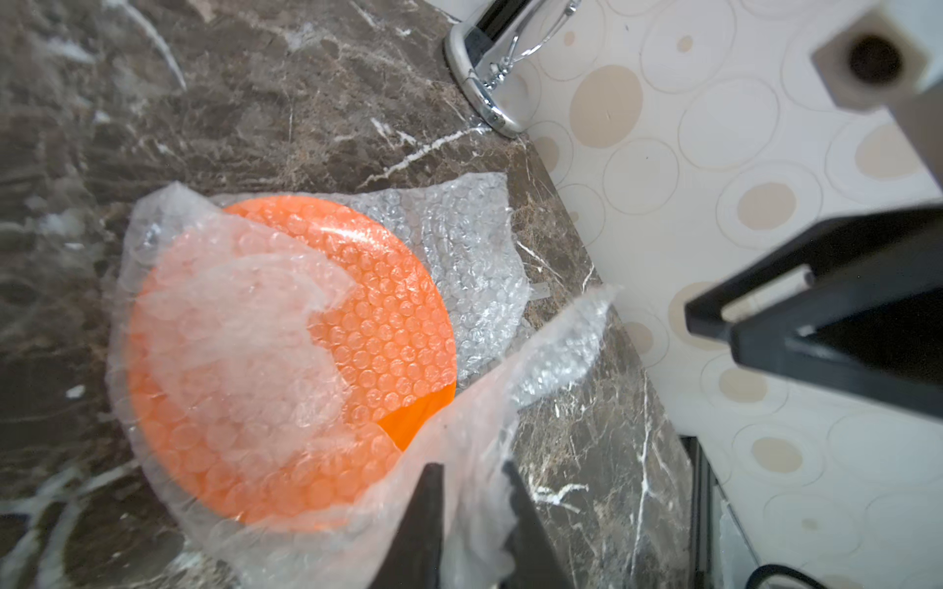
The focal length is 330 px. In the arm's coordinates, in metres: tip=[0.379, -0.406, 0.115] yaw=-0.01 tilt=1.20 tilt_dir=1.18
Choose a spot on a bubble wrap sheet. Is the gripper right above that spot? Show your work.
Bubble wrap sheet: pixel (316, 547)
Where the gripper would land: (347, 495)
Error right in the picture ≈ -0.007 m
Error up in the picture ≈ -0.017 m
Picture right, in the arm's axes = (cos(yaw), sin(yaw)) = (cos(-0.01), sin(-0.01)) = (1.000, -0.010)
Picture up, in the arm's axes = (-sin(yaw), cos(yaw)) = (0.010, 1.000)
Move = error right · picture right + error up · picture up = -0.007 · (1.000, -0.010) + (-0.017) · (0.010, 1.000) = (-0.007, -0.017) m
Target = tip + move = (0.379, -0.406) + (-0.007, -0.017) = (0.372, -0.423) m
Distance to move = √((-0.007)² + (-0.017)²) = 0.018 m
Lined up (within 0.02 m)? 0.018 < 0.02, so yes
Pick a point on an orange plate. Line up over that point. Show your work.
Orange plate: pixel (388, 338)
Where the gripper would land: (347, 495)
Error right in the picture ≈ 0.014 m
Error up in the picture ≈ 0.076 m
Picture right, in the arm's axes = (cos(yaw), sin(yaw)) = (cos(-0.01), sin(-0.01)) = (1.000, -0.010)
Picture up, in the arm's axes = (-sin(yaw), cos(yaw)) = (0.010, 1.000)
Move = error right · picture right + error up · picture up = 0.014 · (1.000, -0.010) + 0.076 · (0.010, 1.000) = (0.015, 0.076) m
Target = tip + move = (0.379, -0.406) + (0.015, 0.076) = (0.394, -0.330) m
Distance to move = √(0.015² + 0.076²) = 0.077 m
Lined up before the move (within 0.02 m)? 0.077 ≥ 0.02, so no
